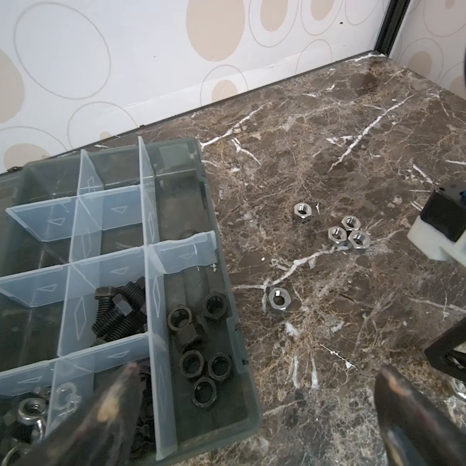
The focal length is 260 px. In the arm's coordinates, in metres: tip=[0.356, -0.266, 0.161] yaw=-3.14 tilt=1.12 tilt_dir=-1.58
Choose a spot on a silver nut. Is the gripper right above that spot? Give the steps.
Silver nut: at (336, 233)
Where the gripper would land: (253, 409)
Gap right in the picture ≈ 0.099 m
Gap up in the picture ≈ 0.170 m
Picture right, in the arm's axes = (cos(yaw), sin(yaw)) = (cos(-3.14), sin(-3.14)) = (-1.000, -0.002)
Picture up, in the arm's axes = (-sin(yaw), cos(yaw)) = (0.002, -1.000)
Move = gap right × picture right + gap up × picture up = 0.099 × (-1.000, -0.002) + 0.170 × (0.002, -1.000) = (-0.099, -0.170) m
Goal = tip + move = (0.356, -0.266) + (-0.099, -0.170) = (0.257, -0.436) m
Length of the move = √((-0.099)² + (-0.170)²) = 0.197 m
Lined up (within 0.02 m)? 0.197 ≥ 0.02, so no
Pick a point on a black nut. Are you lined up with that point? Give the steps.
Black nut: at (219, 363)
Where the gripper would land: (253, 409)
Gap right in the picture ≈ -0.029 m
Gap up in the picture ≈ 0.035 m
Picture right, in the arm's axes = (cos(yaw), sin(yaw)) = (cos(-3.14), sin(-3.14)) = (-1.000, -0.002)
Picture up, in the arm's axes = (-sin(yaw), cos(yaw)) = (0.002, -1.000)
Move = gap right × picture right + gap up × picture up = -0.029 × (-1.000, -0.002) + 0.035 × (0.002, -1.000) = (0.029, -0.035) m
Goal = tip + move = (0.356, -0.266) + (0.029, -0.035) = (0.385, -0.301) m
Length of the move = √(0.029² + (-0.035)²) = 0.045 m
Lined up (within 0.02 m)? 0.045 ≥ 0.02, so no
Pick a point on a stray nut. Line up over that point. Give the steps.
Stray nut: at (359, 241)
Where the gripper would land: (253, 409)
Gap right in the picture ≈ 0.126 m
Gap up in the picture ≈ 0.161 m
Picture right, in the arm's axes = (cos(yaw), sin(yaw)) = (cos(-3.14), sin(-3.14)) = (-1.000, -0.002)
Picture up, in the arm's axes = (-sin(yaw), cos(yaw)) = (0.002, -1.000)
Move = gap right × picture right + gap up × picture up = 0.126 × (-1.000, -0.002) + 0.161 × (0.002, -1.000) = (-0.126, -0.161) m
Goal = tip + move = (0.356, -0.266) + (-0.126, -0.161) = (0.230, -0.427) m
Length of the move = √((-0.126)² + (-0.161)²) = 0.204 m
Lined up before the move (within 0.02 m)? 0.204 ≥ 0.02, so no
